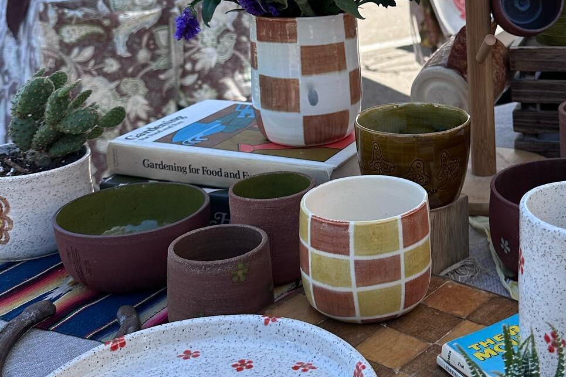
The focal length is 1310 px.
Tell me the distance from the viewpoint to pixel (38, 316). Give it in m. A rough figure will do.
Around 1.04 m.
Find the real distance, not the image one, between the gardening book at (220, 148) and pixel (441, 316). Give it in m. A rough figure will do.
Around 0.31 m.
Quick one: depth of the gardening book at (220, 148)? Give it in m. A rough figure will do.
Around 1.21 m.
what depth is pixel (441, 316) at
Give it in m. A rough figure will do.
Around 1.01 m.
Please estimate how far pixel (38, 316) lies from pixel (396, 304). Give it in m. A rough figure will do.
Around 0.29 m.
What's the camera's distance to pixel (396, 304)? Give it in m. A rough figure will do.
Around 0.99 m.
